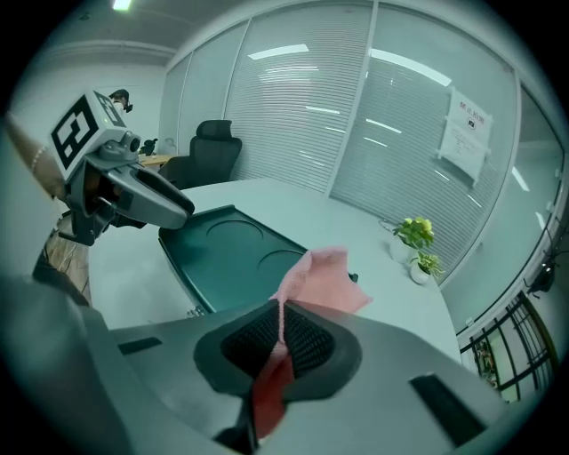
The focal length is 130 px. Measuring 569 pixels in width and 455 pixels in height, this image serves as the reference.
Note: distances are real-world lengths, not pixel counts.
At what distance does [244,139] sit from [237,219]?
3.454 ft

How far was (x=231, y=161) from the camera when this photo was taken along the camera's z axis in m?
0.99

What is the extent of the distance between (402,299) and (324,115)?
3.094ft

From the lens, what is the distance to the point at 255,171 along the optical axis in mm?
1024

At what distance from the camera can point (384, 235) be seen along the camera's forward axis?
515mm

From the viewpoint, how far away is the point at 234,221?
21.9 centimetres

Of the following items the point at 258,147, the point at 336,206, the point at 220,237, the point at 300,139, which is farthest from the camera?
the point at 258,147

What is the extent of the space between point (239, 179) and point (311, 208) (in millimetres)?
856

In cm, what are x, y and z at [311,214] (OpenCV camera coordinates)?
(10.1, -6.2, 50.4)

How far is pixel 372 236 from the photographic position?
1.529ft

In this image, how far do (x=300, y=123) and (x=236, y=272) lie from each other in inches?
37.47

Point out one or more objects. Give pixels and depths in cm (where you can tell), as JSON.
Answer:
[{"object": "dark green box", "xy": [226, 254], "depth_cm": 15.6}, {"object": "pink cloth", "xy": [322, 283]}]

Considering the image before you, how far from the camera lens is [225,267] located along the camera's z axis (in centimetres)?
14.0

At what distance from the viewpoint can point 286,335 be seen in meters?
0.10

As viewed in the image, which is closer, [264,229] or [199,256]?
[199,256]

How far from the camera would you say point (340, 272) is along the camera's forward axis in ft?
0.44

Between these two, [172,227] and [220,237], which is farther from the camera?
[220,237]

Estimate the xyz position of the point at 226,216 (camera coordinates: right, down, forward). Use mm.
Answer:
(-104, -26, 225)
